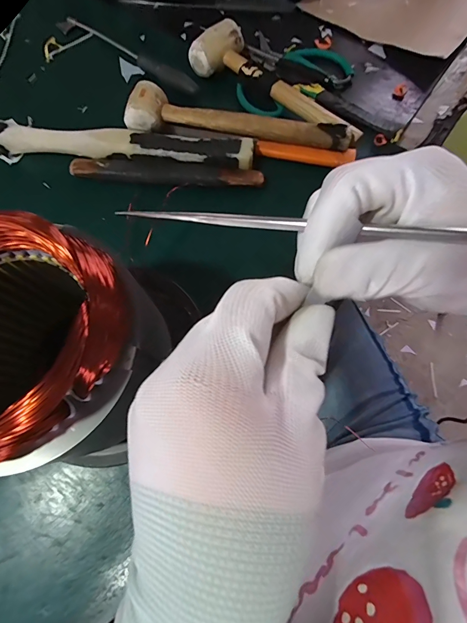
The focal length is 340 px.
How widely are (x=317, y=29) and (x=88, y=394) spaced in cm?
61.5

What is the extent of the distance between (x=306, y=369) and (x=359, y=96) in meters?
0.489

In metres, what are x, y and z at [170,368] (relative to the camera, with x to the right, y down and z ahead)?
(-0.023, 0.021, 0.126)

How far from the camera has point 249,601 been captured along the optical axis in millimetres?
119

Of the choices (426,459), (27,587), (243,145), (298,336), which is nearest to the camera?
(298,336)

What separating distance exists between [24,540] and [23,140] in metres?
0.439

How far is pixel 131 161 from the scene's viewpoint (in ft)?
1.318

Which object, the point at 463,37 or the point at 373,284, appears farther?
the point at 463,37

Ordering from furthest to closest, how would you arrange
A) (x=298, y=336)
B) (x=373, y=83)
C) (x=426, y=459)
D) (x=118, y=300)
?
(x=373, y=83) → (x=426, y=459) → (x=118, y=300) → (x=298, y=336)

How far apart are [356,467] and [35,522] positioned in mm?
314

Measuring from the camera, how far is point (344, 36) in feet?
1.692

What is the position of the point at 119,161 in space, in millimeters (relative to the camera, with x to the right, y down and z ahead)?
(-137, -180, 404)

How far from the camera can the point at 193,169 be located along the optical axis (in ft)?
1.298

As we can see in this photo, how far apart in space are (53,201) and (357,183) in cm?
38.5

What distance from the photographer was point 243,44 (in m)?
0.468

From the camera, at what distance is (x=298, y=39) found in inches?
19.96

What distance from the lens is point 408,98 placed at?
1.513 feet

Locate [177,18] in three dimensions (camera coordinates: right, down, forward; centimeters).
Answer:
(-8.8, -45.6, 52.6)

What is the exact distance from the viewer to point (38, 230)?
0.185 meters

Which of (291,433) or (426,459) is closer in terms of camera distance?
(291,433)

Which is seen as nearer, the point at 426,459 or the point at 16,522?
the point at 426,459

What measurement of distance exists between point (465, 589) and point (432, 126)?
0.498m

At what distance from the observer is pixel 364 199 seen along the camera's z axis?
5.85 inches
